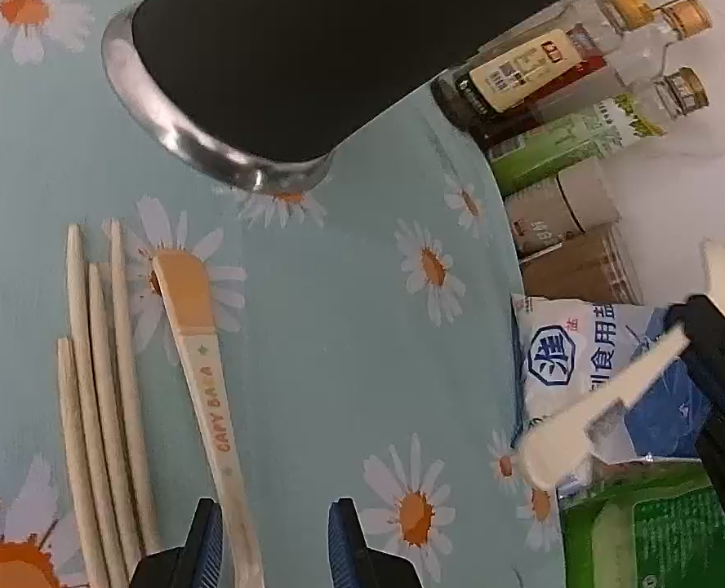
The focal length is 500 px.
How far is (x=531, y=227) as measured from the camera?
14.55 inches

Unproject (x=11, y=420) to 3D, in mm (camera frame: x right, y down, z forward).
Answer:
(-85, 28, 99)

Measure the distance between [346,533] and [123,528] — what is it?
0.196ft

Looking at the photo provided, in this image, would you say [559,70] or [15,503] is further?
[559,70]

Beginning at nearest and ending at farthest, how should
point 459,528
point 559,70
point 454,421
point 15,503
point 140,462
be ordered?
point 15,503 < point 140,462 < point 459,528 < point 454,421 < point 559,70

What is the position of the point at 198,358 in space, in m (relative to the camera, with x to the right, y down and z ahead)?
(-0.046, 0.018, 0.136)

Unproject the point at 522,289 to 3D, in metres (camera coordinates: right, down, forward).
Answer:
(0.117, -0.007, 0.358)

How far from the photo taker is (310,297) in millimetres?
195

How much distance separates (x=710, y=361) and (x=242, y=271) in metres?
0.172

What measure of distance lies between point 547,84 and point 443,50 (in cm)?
26.3

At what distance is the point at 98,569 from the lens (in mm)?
98

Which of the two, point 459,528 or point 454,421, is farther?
point 454,421

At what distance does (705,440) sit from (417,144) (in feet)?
0.806

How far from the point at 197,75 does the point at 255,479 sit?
0.453 ft

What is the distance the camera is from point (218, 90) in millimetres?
162

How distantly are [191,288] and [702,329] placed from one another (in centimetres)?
17.4

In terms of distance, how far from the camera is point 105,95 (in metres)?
0.159

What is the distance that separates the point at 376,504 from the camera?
181 millimetres

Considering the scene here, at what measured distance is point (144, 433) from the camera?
125mm

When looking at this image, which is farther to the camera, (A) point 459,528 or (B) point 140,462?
(A) point 459,528

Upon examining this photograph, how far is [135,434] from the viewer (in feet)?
0.396

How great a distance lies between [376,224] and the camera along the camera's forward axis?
0.823 ft

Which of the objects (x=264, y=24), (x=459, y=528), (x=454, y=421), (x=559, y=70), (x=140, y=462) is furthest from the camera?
(x=559, y=70)
